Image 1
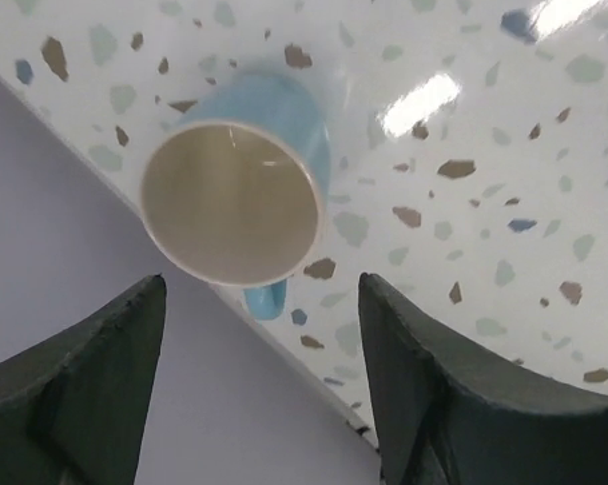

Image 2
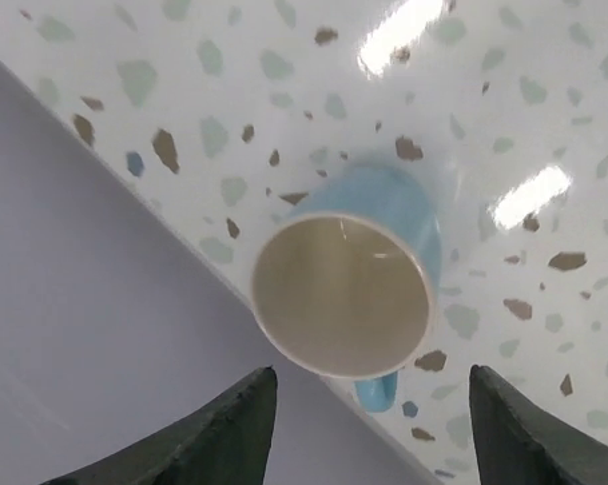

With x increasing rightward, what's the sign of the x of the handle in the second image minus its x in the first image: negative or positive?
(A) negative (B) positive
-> (B) positive
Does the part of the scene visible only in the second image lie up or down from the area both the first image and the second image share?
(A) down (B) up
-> (B) up
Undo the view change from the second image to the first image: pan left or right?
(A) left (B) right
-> (A) left
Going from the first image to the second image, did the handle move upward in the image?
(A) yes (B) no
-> (B) no
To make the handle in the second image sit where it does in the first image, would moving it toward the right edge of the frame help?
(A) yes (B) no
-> (B) no
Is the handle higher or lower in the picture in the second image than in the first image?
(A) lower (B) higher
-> (A) lower
